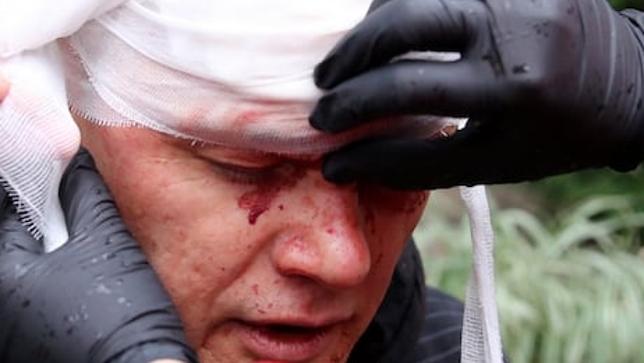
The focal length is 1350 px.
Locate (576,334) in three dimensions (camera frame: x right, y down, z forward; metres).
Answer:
(0.84, 0.50, 4.47)

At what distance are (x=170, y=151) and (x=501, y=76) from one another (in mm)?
465

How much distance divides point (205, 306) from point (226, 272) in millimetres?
61

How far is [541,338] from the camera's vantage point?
180 inches

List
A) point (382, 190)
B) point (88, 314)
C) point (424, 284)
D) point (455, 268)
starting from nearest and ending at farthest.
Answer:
1. point (88, 314)
2. point (382, 190)
3. point (424, 284)
4. point (455, 268)

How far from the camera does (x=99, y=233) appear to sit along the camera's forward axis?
1741 mm

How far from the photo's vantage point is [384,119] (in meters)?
1.79

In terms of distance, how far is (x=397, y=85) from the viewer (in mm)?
1658

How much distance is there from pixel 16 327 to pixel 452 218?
4453mm

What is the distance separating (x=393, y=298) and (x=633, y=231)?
11.4 ft

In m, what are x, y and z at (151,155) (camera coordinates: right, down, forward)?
(-0.23, -0.04, 1.83)

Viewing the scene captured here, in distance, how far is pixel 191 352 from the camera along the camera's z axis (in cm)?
160

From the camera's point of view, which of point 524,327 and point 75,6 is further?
point 524,327

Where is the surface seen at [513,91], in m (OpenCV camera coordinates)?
(0.24, -0.11, 1.68)

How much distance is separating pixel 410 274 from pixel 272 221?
0.47 metres

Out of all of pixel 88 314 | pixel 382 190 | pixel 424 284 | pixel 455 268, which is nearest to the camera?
pixel 88 314

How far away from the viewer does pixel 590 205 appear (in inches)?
201

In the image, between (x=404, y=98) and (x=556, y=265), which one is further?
(x=556, y=265)

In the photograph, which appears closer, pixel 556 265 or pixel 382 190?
pixel 382 190

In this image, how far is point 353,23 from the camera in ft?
5.75

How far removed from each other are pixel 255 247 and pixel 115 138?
9.7 inches

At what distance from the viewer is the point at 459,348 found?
2.51 metres

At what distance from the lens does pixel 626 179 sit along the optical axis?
5897 mm
